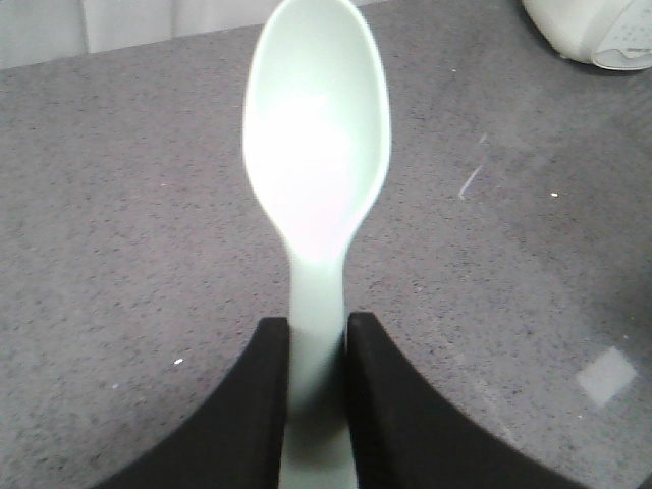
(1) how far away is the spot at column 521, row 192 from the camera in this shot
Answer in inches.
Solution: 21.6 inches
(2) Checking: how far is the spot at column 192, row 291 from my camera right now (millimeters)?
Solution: 407 millimeters
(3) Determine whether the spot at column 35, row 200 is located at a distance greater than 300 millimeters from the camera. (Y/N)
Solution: Y
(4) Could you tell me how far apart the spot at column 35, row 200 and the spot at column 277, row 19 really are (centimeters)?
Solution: 36.4 centimeters
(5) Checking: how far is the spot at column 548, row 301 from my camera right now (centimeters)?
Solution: 47.8 centimeters
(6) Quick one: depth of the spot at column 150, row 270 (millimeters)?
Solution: 410 millimeters
